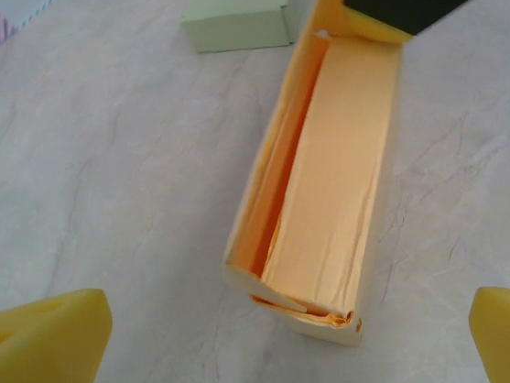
Which way should the end effector shift to line up with the paper box near (319, 198), left or right?

Right

If the gripper moves 10 centimeters in the direction it points, is it still short of the paper box near (319, 198), or not?

No

